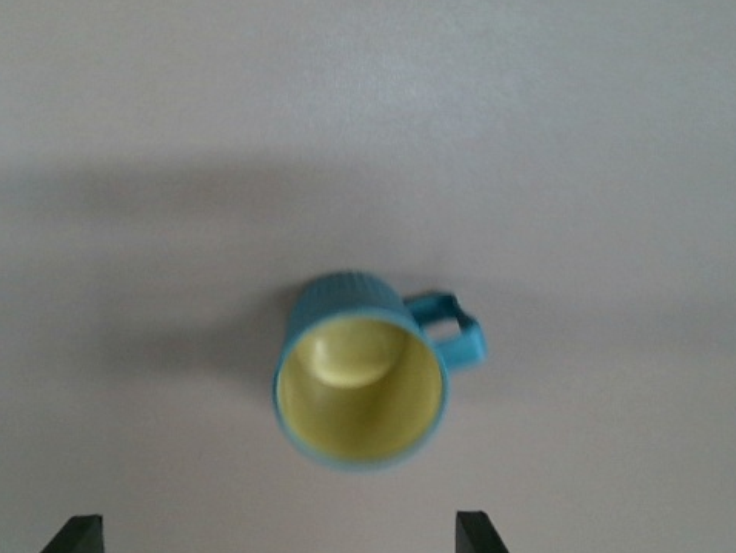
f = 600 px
### What distance along the pointing axis separates the jaws from the cup at (361, 388)? Reply in plain English.
Approximately 8.1 in.

### Side offset from my fingertips to the cup at (361, 388)? Reply in plain English.
Close to 1.5 in right.

